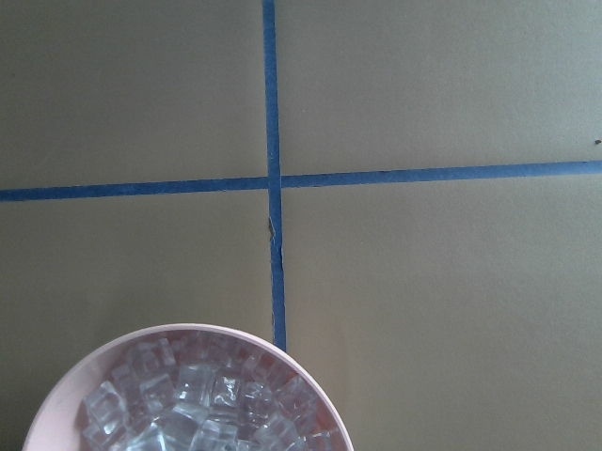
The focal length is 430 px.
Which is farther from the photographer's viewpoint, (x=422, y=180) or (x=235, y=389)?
(x=422, y=180)

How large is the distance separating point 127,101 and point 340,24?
7.47 inches

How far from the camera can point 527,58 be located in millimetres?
356

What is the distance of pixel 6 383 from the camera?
356mm

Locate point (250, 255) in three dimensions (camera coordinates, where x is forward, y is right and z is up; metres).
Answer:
(0.354, -0.042, -0.025)

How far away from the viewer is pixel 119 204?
14.20 inches

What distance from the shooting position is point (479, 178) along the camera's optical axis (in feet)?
1.154

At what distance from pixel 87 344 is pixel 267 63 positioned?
0.902 feet

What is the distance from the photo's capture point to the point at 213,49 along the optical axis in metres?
0.365

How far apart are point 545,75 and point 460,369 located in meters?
0.248

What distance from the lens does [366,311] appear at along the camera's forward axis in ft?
1.145

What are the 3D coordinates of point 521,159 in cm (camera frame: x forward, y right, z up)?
(35.1, 17.7, 5.3)

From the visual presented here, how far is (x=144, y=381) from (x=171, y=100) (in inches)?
8.75

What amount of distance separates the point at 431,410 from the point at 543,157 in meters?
0.222

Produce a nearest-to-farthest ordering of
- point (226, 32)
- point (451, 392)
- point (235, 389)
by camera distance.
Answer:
point (235, 389) < point (451, 392) < point (226, 32)

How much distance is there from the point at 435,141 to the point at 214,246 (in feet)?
0.656

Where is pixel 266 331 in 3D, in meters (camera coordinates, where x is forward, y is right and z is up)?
(0.350, -0.029, -0.086)

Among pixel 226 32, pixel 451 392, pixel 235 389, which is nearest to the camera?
pixel 235 389

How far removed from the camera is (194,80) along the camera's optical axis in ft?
1.195

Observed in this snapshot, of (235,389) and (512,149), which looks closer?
(235,389)

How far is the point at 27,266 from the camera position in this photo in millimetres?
361

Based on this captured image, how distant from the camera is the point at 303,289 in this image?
1.153 ft

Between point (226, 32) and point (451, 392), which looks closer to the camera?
point (451, 392)
